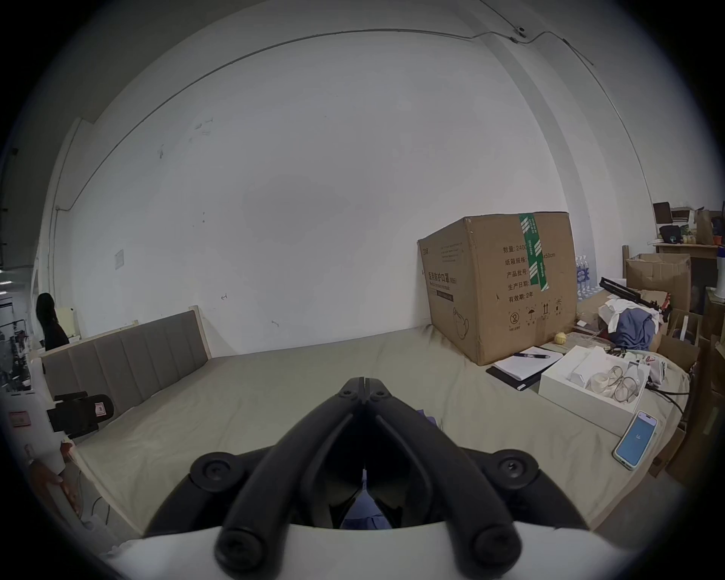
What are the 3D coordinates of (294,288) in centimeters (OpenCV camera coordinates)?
(-39.7, -1.0, 122.6)

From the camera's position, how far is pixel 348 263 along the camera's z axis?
3.995 ft

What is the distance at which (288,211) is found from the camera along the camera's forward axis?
118.5 cm

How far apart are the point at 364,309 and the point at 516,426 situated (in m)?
0.989

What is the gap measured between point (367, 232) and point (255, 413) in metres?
1.039

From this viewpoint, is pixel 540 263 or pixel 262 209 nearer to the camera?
pixel 540 263

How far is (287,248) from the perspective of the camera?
1.205 m

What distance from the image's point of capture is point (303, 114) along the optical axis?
3.674ft

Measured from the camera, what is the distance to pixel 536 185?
1173 millimetres

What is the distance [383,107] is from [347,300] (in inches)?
52.43

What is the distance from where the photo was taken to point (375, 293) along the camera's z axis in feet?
4.054

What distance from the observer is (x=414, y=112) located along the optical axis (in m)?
1.123

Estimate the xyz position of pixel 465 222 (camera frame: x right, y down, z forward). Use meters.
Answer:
(0.321, -0.212, 0.598)

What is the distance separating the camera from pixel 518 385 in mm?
453

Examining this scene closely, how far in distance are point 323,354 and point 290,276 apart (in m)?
0.494

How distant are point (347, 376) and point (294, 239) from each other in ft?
2.741

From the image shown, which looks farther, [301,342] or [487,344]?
[301,342]

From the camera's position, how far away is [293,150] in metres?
1.147

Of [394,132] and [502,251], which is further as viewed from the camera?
[394,132]

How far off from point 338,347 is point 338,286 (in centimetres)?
34.5

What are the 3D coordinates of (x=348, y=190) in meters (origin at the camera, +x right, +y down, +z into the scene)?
(-0.079, -0.591, 1.179)
